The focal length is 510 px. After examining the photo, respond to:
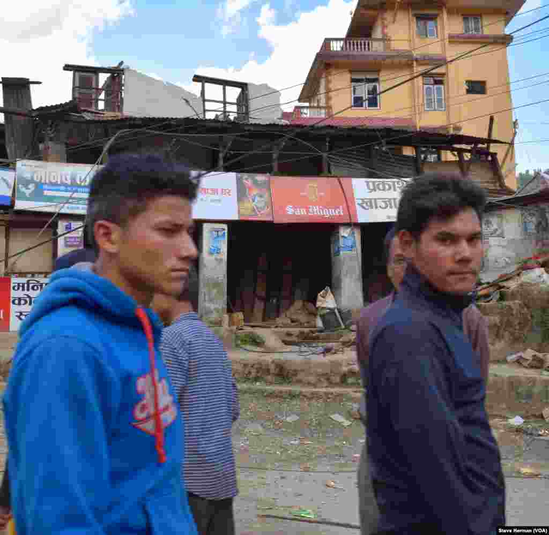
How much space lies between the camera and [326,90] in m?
22.4

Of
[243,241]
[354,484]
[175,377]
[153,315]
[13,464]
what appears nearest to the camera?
[13,464]

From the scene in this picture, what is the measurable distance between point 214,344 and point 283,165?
45.3 ft

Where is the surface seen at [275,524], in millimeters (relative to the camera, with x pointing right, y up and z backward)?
(6, -1945, -3844)

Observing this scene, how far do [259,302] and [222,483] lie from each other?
1361cm

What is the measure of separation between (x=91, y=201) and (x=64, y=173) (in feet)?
40.3

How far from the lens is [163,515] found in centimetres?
104

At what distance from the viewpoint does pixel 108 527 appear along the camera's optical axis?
0.97 m

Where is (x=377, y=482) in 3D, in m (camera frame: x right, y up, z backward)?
(0.30, -0.62, -1.46)

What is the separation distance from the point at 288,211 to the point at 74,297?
12160mm

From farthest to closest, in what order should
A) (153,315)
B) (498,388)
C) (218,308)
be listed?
(218,308) > (498,388) > (153,315)

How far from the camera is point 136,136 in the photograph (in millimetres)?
13516

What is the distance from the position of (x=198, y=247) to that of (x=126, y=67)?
7786 mm

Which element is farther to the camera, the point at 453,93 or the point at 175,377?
the point at 453,93

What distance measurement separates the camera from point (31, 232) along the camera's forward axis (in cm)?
1265

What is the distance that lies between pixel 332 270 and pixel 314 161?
3.45m

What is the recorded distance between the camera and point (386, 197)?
546 inches

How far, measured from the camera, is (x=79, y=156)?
1422 centimetres

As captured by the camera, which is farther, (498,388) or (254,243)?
(254,243)

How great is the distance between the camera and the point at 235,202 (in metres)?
12.8

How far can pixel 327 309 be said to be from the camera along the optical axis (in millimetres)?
12523

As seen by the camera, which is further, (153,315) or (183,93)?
(183,93)

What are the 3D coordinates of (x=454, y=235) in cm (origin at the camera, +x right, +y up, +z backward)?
(55, 10, -155)
